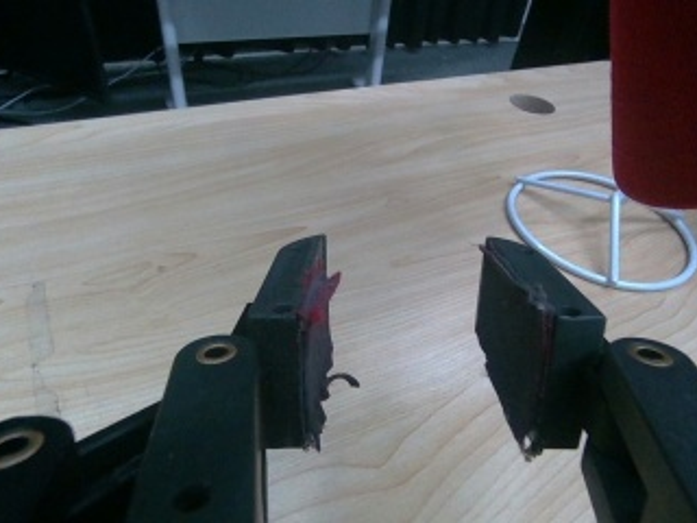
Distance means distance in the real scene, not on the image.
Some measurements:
Calculate the distance from the point at (x=51, y=105) to the point at (x=181, y=29). Reply in plain English. The point at (x=51, y=105) and the point at (x=181, y=29) are 54 centimeters apart.
Calculate the distance from the point at (x=314, y=90) to the point at (x=449, y=221). Reply in plain English. The point at (x=314, y=90) and the point at (x=449, y=221) are 169 centimeters apart.
Calculate the distance from the point at (x=353, y=232) to the point at (x=661, y=295). Reply in plain English. The point at (x=353, y=232) and the point at (x=661, y=295) are 20 centimeters apart.
Would the point at (x=314, y=90) be more than 460 centimeters from the camera in this shot? Reply YES or NO. NO
